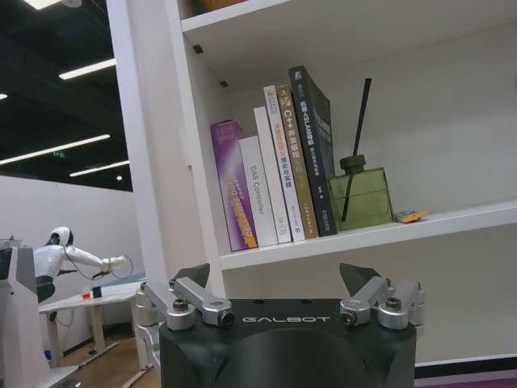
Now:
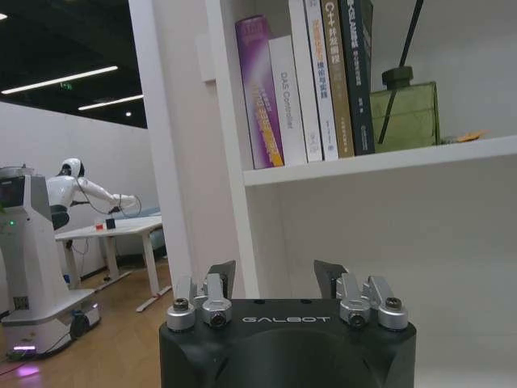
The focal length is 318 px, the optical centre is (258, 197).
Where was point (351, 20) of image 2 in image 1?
[306, 123]
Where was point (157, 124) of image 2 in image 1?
[145, 205]
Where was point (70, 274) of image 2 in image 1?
[52, 349]
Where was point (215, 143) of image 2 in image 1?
[198, 220]
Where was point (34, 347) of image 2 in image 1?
out of view
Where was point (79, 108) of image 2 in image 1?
[70, 175]
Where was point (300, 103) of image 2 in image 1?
[268, 192]
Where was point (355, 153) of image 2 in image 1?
[319, 234]
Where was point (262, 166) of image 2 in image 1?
[238, 248]
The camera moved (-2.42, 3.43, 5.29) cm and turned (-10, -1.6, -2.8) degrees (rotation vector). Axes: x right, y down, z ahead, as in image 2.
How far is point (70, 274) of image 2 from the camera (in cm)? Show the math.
Same point in image 1: (52, 349)
Lens distortion: small
With the camera's turn undone = (52, 349) rotated by (10, 1.6, 2.8) degrees = (71, 275)
Shift in x = 71 - 70 = 1 px, too small to triangulate
Depth by eye ≈ 328.8 cm
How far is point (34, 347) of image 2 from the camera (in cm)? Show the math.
Same point in image 1: out of view, so can't triangulate
Depth by eye ≈ 216.9 cm
